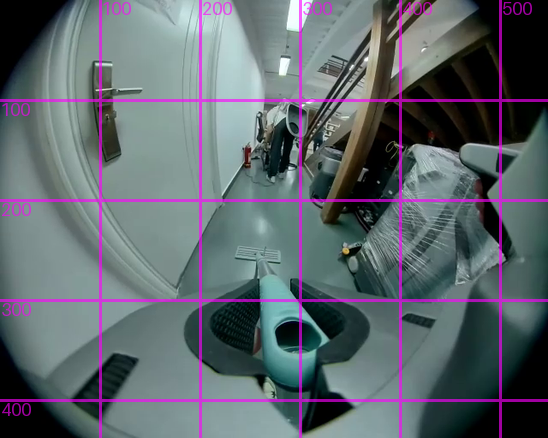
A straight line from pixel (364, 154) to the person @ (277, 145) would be 1.37 metres long.
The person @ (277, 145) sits 1.97 metres from the camera.
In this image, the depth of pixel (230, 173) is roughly 2.02 metres.
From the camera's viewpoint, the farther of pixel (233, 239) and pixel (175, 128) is pixel (233, 239).
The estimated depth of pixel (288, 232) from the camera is 1.43 metres.
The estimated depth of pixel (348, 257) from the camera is 1.21 metres.
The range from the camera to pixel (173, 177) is 0.70 metres.
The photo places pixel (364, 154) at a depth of 1.04 metres.
